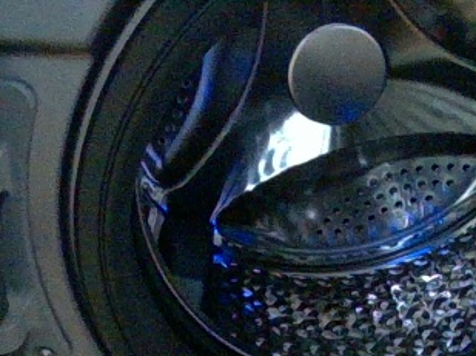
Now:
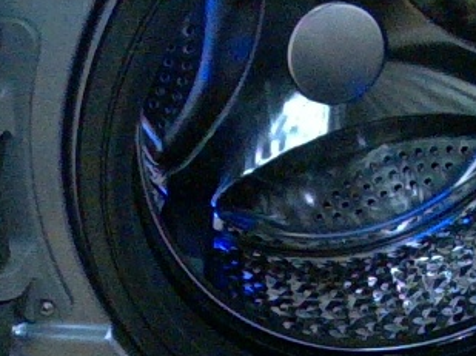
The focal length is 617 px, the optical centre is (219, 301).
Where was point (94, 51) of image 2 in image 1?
[91, 113]
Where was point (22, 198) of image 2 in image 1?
[20, 252]
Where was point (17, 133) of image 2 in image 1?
[15, 191]
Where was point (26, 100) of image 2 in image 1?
[24, 160]
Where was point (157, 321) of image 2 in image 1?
out of view
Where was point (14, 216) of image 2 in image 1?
[12, 270]
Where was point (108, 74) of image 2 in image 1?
[105, 134]
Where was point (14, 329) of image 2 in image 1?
out of view
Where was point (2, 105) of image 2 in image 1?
out of view
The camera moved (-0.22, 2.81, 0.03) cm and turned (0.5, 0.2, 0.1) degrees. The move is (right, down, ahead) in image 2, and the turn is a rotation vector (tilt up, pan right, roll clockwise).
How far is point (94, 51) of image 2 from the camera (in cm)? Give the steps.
Match in image 1: (91, 113)
Lens distortion: small
Without the rotation = (91, 113) rotated by (-0.5, -0.2, -0.1) degrees = (89, 119)
Disparity in y = 119 - 51 = 68 px
Pixels from centre = 119 - 301 = -182 px
Depth = (focal length × move down - pixels from centre × move ahead) / disparity = (617 × 2.81 - (-182) × 0.03) / 68 = (1733.77 - (-5.46)) / 68 = 1739.23 / 68 = 25.6 cm
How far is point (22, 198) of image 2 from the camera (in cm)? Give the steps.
Match in image 1: (20, 252)
Lens distortion: small
Without the rotation = (20, 252) rotated by (-0.5, -0.2, -0.1) degrees = (18, 258)
Disparity in y = 258 - 198 = 60 px
Pixels from centre = 258 - 301 = -43 px
Depth = (focal length × move down - pixels from centre × move ahead) / disparity = (617 × 2.81 - (-43) × 0.03) / 60 = (1733.77 - (-1.29)) / 60 = 1735.06 / 60 = 28.9 cm
